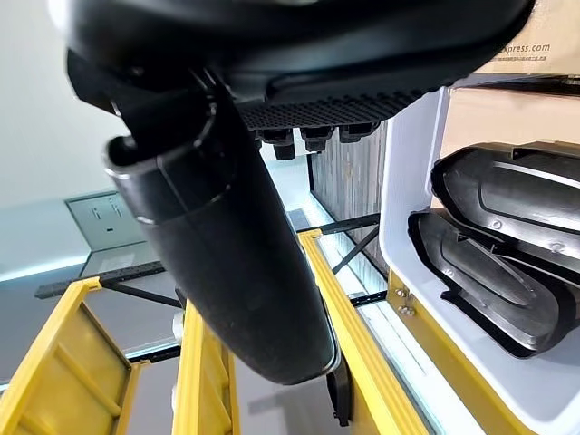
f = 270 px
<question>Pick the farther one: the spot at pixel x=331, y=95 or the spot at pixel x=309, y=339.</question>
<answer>the spot at pixel x=309, y=339</answer>
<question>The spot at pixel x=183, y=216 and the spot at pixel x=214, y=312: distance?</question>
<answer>3.1 cm</answer>
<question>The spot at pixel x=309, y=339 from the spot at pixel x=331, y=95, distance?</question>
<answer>7.0 cm</answer>
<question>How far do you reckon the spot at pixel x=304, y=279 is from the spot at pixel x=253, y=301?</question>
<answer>1.6 cm</answer>
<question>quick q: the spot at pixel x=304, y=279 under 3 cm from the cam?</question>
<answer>no</answer>
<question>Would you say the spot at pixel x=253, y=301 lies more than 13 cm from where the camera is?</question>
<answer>no</answer>
